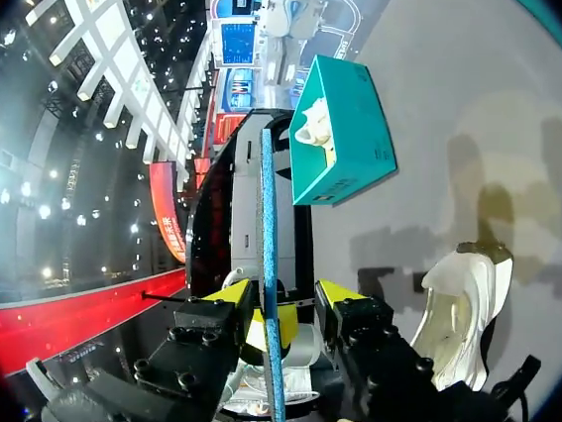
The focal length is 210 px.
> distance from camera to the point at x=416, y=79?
0.9 ft
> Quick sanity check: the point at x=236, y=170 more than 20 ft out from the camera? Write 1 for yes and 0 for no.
0
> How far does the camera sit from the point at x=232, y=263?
8.0 ft
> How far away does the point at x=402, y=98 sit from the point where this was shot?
1.0 ft
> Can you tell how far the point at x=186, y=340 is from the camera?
0.2 ft
